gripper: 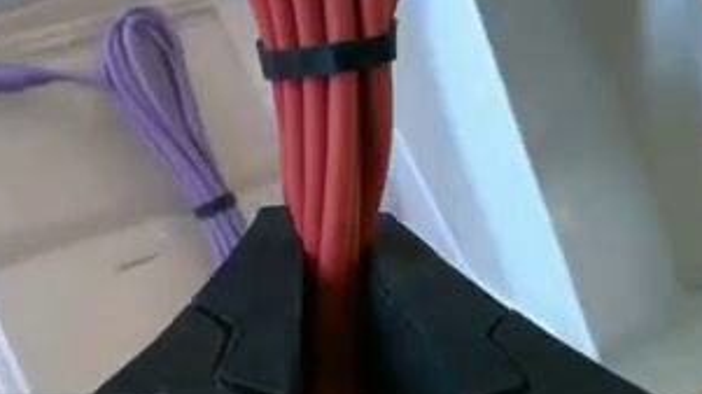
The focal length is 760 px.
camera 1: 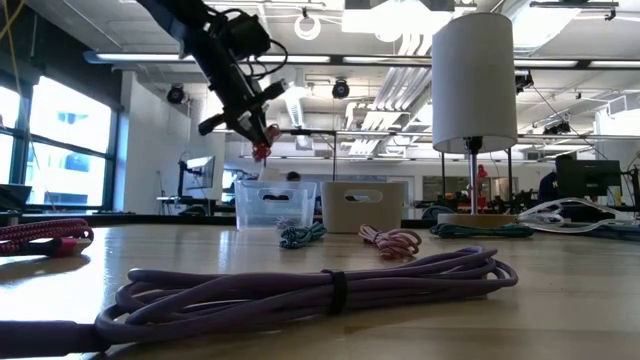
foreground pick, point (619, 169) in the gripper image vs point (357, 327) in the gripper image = point (357, 327) in the gripper image
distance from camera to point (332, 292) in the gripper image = 9.3 cm
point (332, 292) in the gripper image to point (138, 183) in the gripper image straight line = 17.6 cm
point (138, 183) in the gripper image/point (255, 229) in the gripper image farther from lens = point (138, 183) in the gripper image
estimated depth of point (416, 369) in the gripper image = 7.1 cm
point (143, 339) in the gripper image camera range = 24.6 cm
